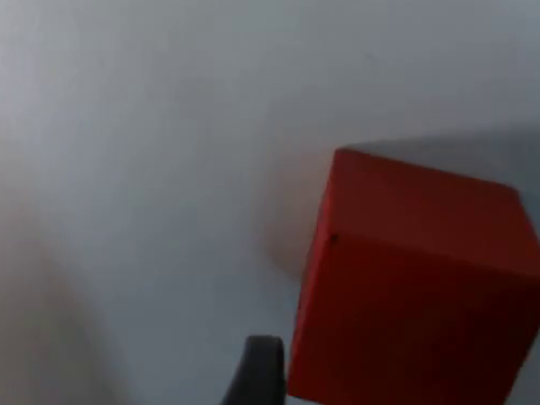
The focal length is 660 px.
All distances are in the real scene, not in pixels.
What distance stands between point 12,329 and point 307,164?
0.126 m

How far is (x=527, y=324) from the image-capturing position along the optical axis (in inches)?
5.64

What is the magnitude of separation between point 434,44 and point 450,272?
0.061 metres

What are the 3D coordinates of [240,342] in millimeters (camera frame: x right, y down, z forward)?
(-10, 47, 220)

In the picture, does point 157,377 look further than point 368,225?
Yes

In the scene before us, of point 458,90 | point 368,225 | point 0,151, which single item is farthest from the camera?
point 0,151

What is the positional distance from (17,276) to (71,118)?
64 mm

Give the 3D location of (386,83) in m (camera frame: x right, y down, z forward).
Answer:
(0.031, -0.031, 0.176)

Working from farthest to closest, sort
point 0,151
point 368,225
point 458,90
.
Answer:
point 0,151 > point 458,90 > point 368,225

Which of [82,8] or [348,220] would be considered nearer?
[348,220]

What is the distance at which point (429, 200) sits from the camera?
0.164m

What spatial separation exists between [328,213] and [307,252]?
5.0 centimetres

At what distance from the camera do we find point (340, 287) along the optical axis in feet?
0.486

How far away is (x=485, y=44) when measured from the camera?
0.168 metres

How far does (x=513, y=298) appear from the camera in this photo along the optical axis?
142 mm

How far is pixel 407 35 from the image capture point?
0.170 metres

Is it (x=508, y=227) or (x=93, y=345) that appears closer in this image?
(x=508, y=227)

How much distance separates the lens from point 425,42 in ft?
0.557

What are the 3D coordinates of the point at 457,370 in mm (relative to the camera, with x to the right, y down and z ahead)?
(42, 38, 151)

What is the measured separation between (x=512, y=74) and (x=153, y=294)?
0.127 meters

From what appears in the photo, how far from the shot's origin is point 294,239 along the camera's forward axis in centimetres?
20.0

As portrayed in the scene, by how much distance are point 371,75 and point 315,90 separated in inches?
0.60

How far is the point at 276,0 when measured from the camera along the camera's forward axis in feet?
0.563
